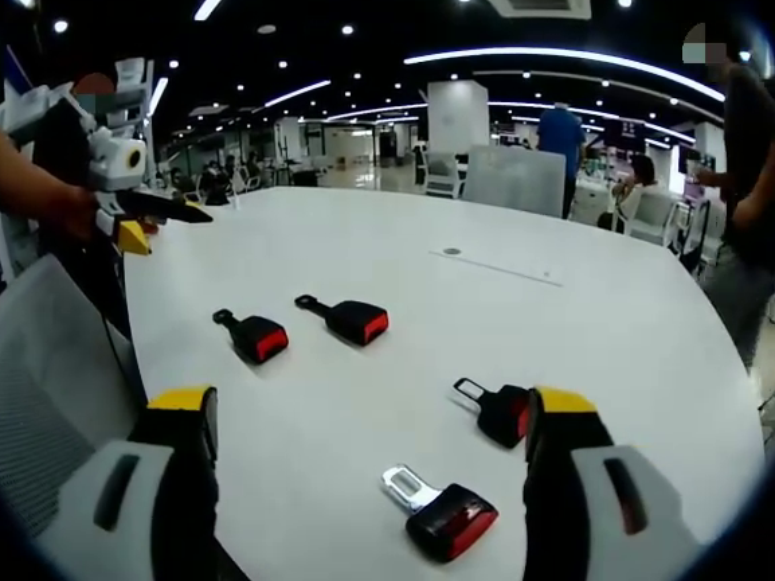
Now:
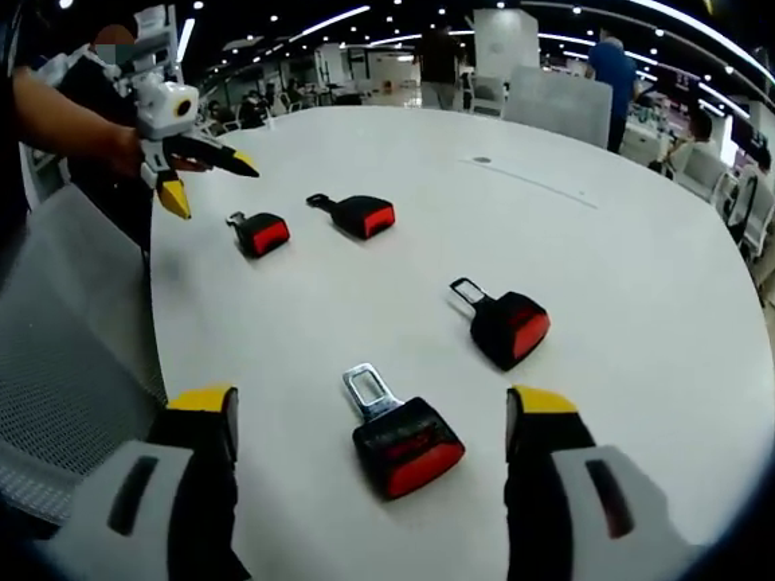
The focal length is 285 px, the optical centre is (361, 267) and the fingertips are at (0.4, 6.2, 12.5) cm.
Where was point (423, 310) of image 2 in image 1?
[432, 409]
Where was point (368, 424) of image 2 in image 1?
[418, 514]
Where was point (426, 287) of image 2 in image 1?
[430, 388]
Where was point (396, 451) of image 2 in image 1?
[449, 528]
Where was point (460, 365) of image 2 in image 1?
[474, 451]
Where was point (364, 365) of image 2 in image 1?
[399, 466]
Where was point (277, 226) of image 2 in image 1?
[277, 334]
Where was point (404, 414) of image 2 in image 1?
[447, 500]
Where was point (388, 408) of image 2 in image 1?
[429, 497]
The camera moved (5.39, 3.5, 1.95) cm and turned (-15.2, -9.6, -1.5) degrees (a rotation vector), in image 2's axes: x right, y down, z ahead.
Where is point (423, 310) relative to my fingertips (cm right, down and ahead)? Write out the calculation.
Same point in image 1: (432, 409)
Lens distortion: too large to triangulate
Depth ≈ 22.9 cm
Right of the camera = (x - centre x) · depth / focal length = (423 - 361) · 22.9 / 285 = 5.0 cm
Down from the camera = (y - centre y) · depth / focal length = (310 - 267) · 22.9 / 285 = 3.5 cm
Offset = (right, down, depth) - fingertips = (5.0, 3.5, 22.9) - (0.4, 6.2, 12.5) = (4.6, -2.7, 10.4) cm
Would closing now pinch that exact spot? no
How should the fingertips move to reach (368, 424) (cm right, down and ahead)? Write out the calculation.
Same point in image 1: (418, 514)
Lens distortion: too large to triangulate
Depth ≈ 13.4 cm
Right of the camera ≈ 0.4 cm
Down from the camera ≈ 8.2 cm
Offset = (right, down, depth) - fingertips = (0.4, 8.2, 13.4) - (0.4, 6.2, 12.5) = (0.0, 2.0, 0.9) cm
Would closing now pinch that exact spot? no
